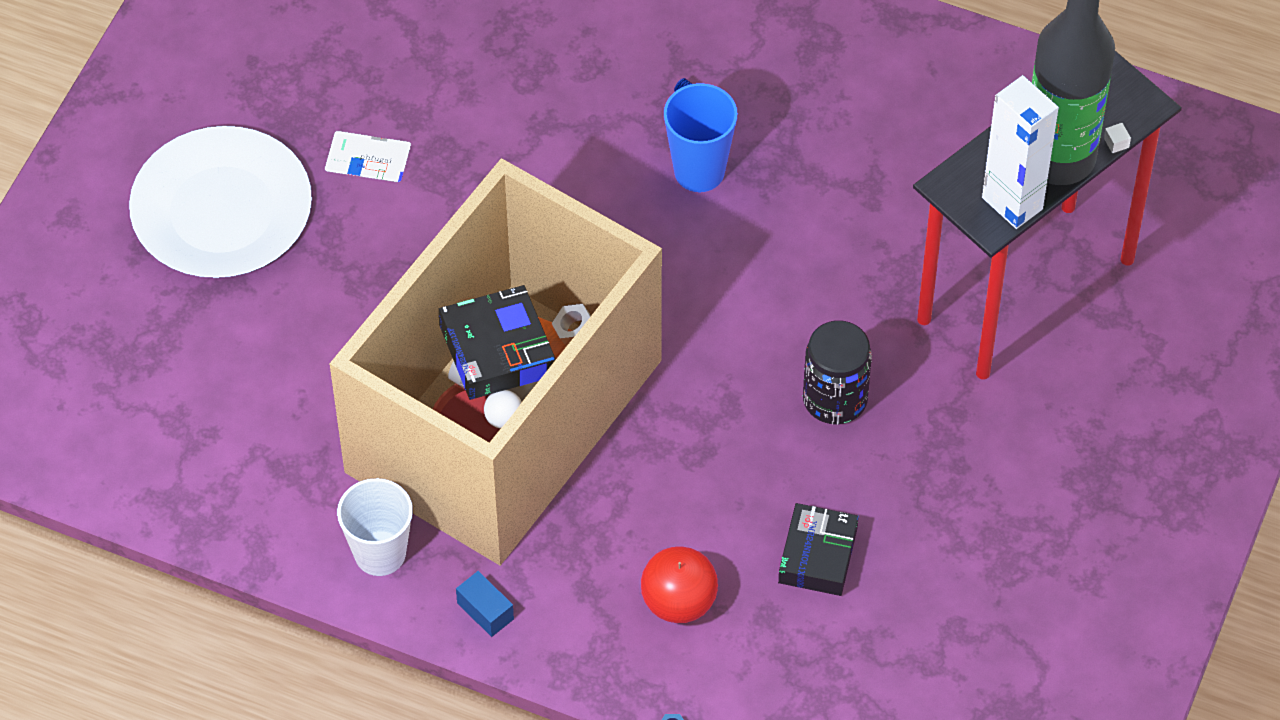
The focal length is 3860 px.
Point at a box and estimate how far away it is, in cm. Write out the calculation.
Pixel: (818, 549)
Opposite edges: (809, 589), (827, 509)
Size in the image = √((827 − 809)² + (589 − 509)²) = 82 px
True size ≈ 8.8 cm
Distance from the camera = focal length × true size / size in the image = 3860 × 8.8 / 82 = 414.2 cm
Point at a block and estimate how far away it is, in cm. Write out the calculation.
Pixel: (484, 604)
Opposite edges: (463, 582), (506, 625)
Size in the image = √((506 − 463)² + (625 − 582)²) = 61 px
True size ≈ 6.3 cm
Distance from the camera = focal length × true size / size in the image = 3860 × 6.3 / 61 = 398.7 cm
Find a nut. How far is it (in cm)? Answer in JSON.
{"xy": [569, 318], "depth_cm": 405.0}
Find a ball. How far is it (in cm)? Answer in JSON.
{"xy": [501, 407], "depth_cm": 392.9}
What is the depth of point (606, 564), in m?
4.001
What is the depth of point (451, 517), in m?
3.981
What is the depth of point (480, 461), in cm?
383.3
